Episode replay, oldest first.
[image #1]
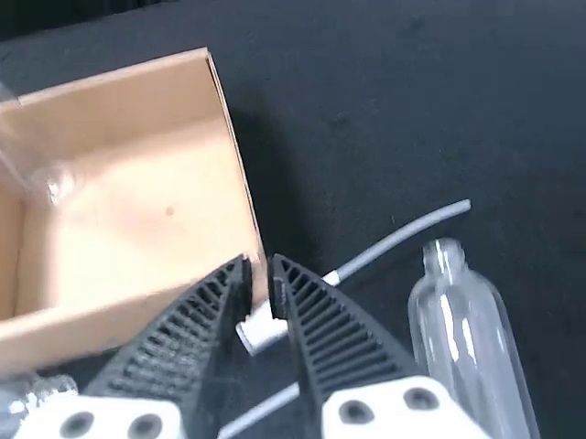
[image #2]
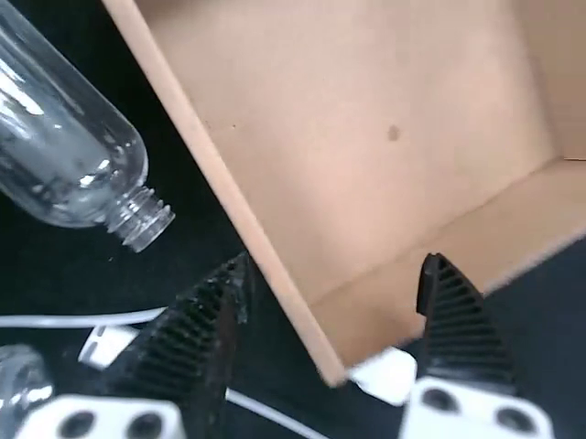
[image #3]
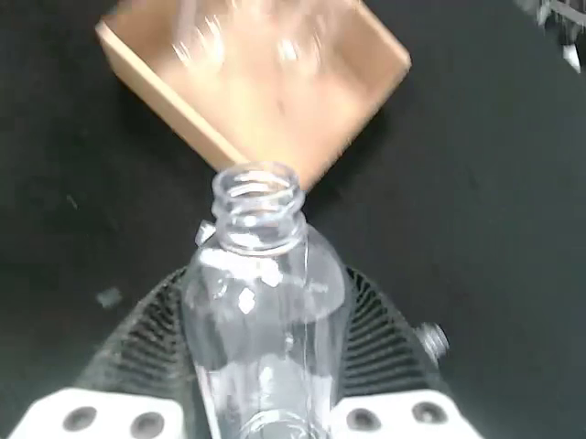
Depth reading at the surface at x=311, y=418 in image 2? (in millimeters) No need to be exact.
196
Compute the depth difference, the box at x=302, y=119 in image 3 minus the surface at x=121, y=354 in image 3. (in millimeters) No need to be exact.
247
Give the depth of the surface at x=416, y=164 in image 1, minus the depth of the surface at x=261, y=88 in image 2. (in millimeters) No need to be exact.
95
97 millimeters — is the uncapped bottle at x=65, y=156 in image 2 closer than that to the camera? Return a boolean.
False
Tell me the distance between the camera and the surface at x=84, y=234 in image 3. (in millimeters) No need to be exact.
287
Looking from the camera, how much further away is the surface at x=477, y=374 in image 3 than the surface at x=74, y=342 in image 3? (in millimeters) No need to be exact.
61
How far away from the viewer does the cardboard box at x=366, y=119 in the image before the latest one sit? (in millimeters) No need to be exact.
175
